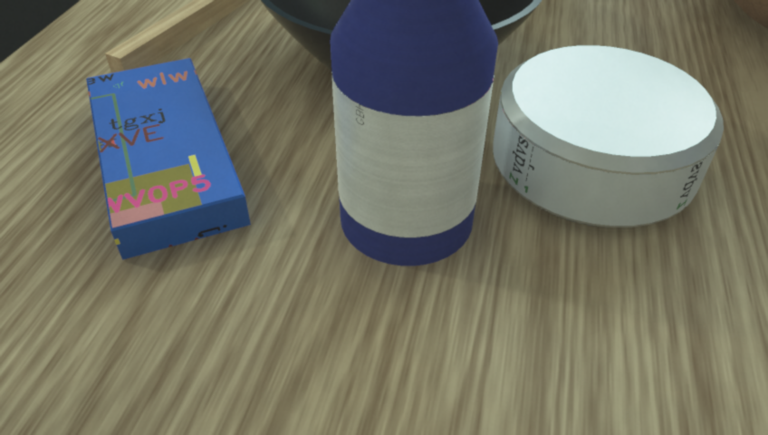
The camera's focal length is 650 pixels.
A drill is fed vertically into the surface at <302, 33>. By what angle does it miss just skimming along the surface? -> About 31°.
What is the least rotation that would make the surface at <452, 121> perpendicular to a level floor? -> About 0°.
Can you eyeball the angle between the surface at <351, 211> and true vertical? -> About 1°.
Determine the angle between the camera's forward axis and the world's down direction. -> About 46°.
